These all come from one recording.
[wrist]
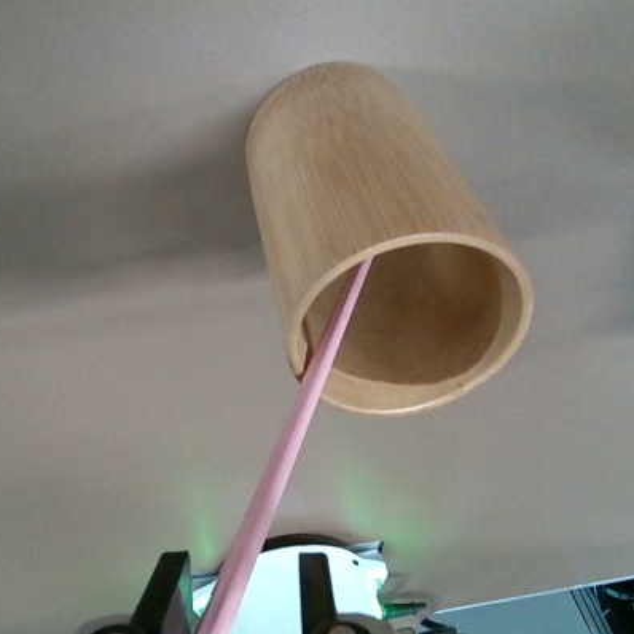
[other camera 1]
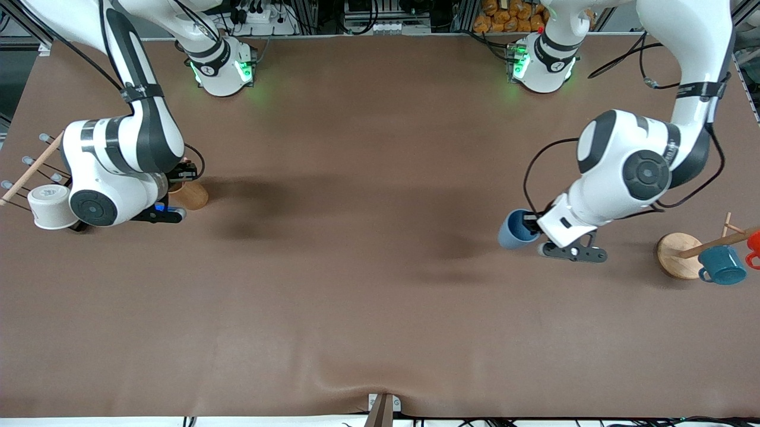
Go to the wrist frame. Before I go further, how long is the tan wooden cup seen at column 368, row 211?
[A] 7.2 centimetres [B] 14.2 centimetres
B
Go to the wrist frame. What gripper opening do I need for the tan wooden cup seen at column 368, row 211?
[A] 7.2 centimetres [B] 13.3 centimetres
A
